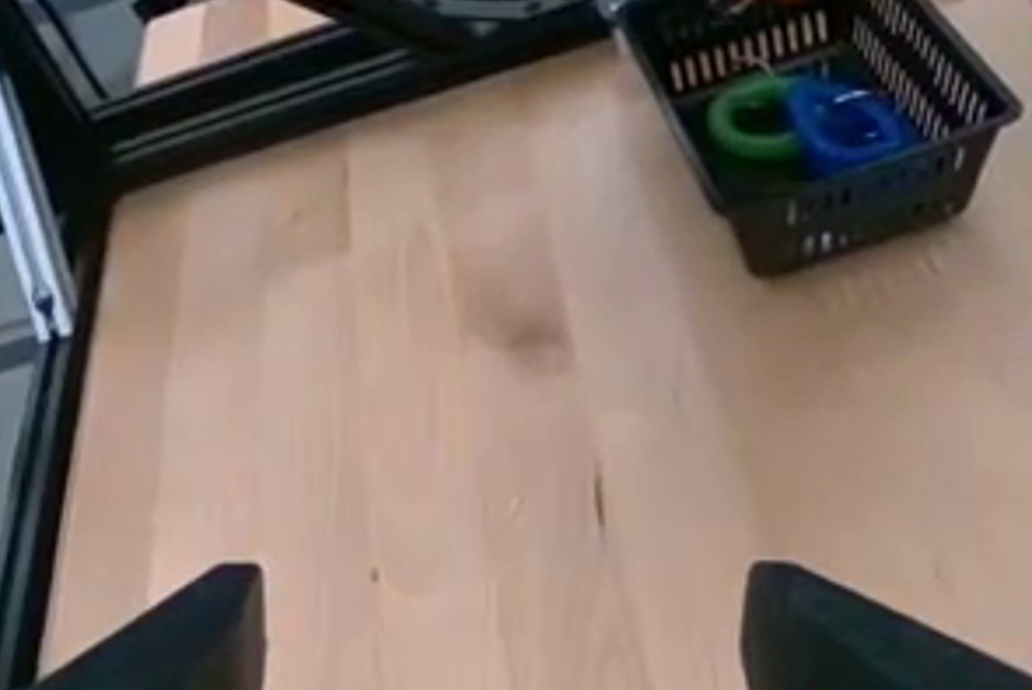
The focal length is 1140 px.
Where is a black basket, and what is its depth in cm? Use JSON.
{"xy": [862, 36], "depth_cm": 51.1}
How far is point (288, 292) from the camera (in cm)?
55.2
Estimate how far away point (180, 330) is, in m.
0.562
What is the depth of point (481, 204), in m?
0.547
